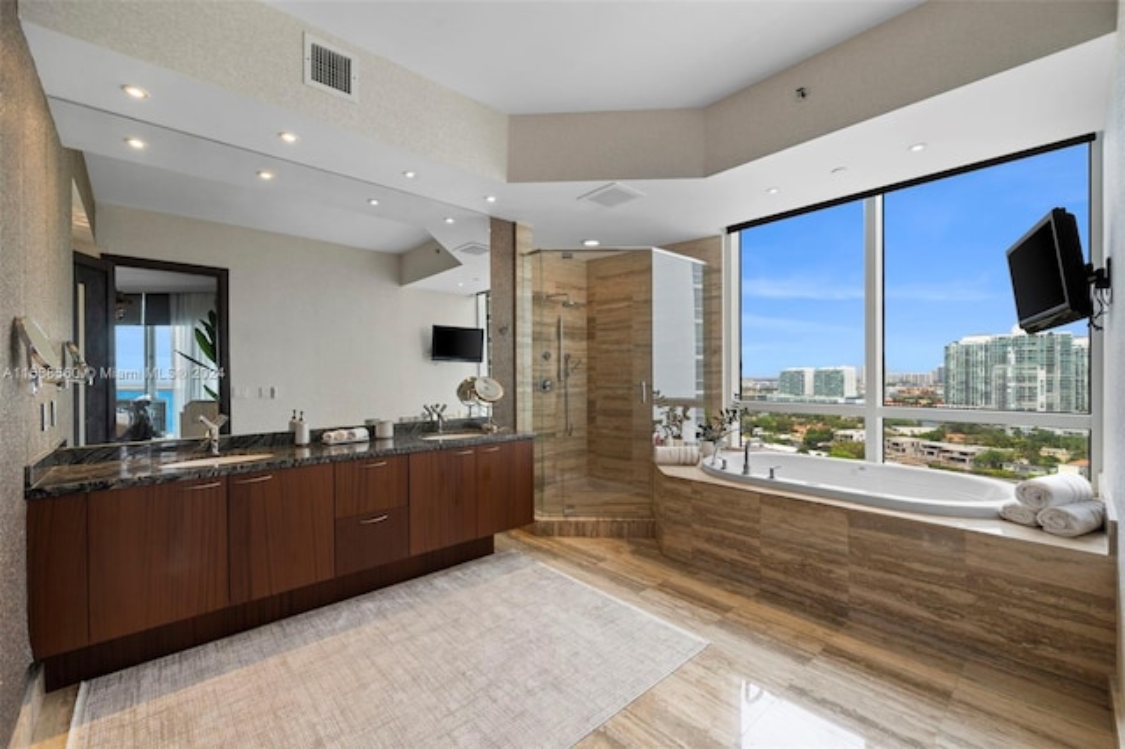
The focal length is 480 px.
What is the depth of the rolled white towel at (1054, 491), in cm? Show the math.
Edges: (1015, 498), (1091, 484)
Actual size ≈ 34.5 cm
Size in pixels = √((1091 - 1015)² + (498 - 484)²) = 77 px
Depth = focal length × actual size / size in pixels = 480 × 34.5 / 77 = 215.1 cm
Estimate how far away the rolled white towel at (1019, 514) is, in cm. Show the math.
Edges: (998, 513), (1039, 523)
Actual size ≈ 18.8 cm
Size in pixels = √((1039 - 998)² + (523 - 513)²) = 42 px
Depth = focal length × actual size / size in pixels = 480 × 18.8 / 42 = 214.9 cm
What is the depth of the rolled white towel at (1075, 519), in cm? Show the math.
Edges: (1038, 525), (1105, 514)
Actual size ≈ 28.6 cm
Size in pixels = √((1105 - 1038)² + (525 - 514)²) = 68 px
Depth = focal length × actual size / size in pixels = 480 × 28.6 / 68 = 201.9 cm
